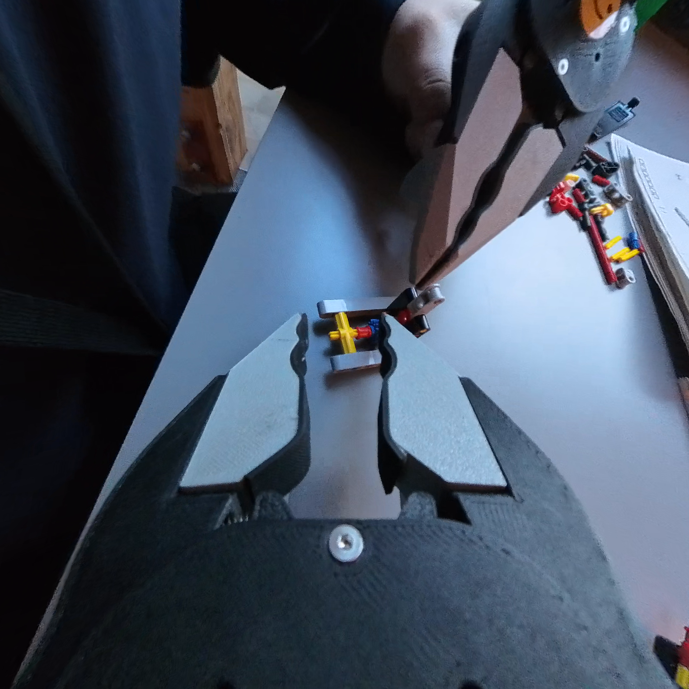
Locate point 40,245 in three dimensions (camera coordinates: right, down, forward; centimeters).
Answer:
(-11.0, -3.6, 10.5)

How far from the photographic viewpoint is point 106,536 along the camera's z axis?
54 millimetres

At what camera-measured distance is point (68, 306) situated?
0.12m

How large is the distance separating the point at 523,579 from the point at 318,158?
0.25 meters

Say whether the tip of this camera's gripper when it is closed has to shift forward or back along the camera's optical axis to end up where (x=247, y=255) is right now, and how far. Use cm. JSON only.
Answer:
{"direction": "forward", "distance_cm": 2.4}

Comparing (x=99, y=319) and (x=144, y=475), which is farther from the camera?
(x=99, y=319)

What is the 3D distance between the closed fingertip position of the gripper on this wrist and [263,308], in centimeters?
4.9

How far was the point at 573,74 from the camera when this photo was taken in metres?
0.13

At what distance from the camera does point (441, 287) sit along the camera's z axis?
0.642 feet

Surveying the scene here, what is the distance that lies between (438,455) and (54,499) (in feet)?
0.65

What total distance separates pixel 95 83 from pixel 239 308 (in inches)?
3.96

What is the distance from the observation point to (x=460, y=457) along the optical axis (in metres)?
0.07

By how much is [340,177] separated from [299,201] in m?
0.04

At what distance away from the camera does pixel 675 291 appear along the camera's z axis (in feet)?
0.72

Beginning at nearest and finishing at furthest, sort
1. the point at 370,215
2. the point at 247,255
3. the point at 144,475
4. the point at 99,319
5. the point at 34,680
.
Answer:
1. the point at 34,680
2. the point at 144,475
3. the point at 99,319
4. the point at 247,255
5. the point at 370,215

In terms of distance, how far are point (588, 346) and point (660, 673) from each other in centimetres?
21.0

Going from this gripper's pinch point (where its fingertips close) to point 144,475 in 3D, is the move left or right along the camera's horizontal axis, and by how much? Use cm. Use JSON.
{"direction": "left", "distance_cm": 4.4}

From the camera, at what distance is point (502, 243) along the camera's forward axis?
221mm

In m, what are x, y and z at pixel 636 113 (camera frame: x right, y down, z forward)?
(0.331, -0.261, 0.327)

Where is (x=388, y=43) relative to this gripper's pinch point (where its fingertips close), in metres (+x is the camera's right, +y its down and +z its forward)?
(0.028, -0.174, 0.027)

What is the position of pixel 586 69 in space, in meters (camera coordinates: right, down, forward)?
(0.114, -0.130, 0.136)

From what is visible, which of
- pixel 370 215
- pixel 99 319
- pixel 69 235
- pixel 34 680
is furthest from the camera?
pixel 370 215

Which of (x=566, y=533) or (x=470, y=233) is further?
(x=470, y=233)

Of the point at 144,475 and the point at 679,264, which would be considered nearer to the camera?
the point at 144,475

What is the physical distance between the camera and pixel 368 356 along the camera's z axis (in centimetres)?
15.5

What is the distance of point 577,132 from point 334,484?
0.722 ft

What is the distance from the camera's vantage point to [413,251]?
6.00 inches
